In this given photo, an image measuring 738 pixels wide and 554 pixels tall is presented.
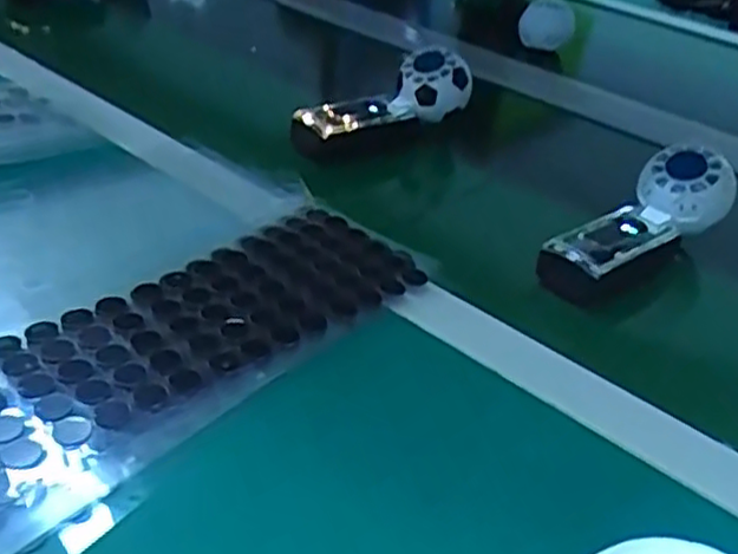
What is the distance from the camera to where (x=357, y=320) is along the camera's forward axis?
0.442 metres

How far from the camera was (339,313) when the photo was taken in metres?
0.442

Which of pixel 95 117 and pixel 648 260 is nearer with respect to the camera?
pixel 648 260

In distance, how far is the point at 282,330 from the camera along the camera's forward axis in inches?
16.64

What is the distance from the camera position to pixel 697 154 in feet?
1.797

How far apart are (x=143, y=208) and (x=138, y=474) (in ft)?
0.709

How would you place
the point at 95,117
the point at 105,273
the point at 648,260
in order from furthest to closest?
the point at 95,117 > the point at 648,260 > the point at 105,273

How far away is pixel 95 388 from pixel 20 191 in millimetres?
223

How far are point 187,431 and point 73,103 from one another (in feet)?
1.226

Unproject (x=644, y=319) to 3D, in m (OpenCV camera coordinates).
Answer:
(0.193, 0.030, 0.558)

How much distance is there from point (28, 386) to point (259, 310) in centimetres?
12.2

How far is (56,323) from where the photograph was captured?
1.344 feet

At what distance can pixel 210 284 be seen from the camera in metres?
0.446

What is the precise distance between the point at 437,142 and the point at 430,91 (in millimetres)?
46

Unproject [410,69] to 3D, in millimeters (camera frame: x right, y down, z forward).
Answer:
(34, -174, 660)

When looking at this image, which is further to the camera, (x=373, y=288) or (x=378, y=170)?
(x=378, y=170)

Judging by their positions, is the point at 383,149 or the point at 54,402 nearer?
the point at 54,402

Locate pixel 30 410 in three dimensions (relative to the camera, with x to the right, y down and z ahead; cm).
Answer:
(-15.4, 6.1, 35.9)

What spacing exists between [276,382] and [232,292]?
0.231 feet

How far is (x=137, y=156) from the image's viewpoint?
1.907ft

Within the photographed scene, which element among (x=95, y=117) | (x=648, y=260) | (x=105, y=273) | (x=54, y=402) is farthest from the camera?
(x=95, y=117)

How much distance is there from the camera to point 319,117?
621 millimetres

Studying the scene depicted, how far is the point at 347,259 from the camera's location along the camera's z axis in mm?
484
